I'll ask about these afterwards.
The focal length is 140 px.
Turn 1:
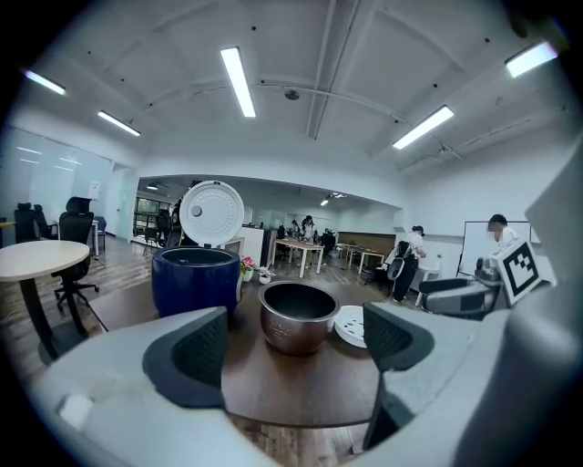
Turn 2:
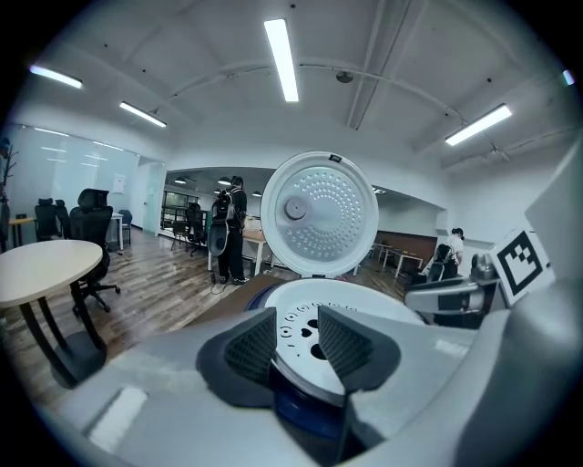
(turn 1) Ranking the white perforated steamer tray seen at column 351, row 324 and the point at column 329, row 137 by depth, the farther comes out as the point at column 329, row 137.
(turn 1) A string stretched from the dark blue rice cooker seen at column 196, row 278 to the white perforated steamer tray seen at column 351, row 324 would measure 0.5 m.
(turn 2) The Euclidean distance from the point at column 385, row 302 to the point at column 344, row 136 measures 3.4 m.
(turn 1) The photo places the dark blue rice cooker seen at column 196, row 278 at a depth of 0.3 m.
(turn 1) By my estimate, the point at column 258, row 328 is 0.4 m from the camera.
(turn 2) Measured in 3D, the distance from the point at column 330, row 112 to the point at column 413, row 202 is 3.9 m.
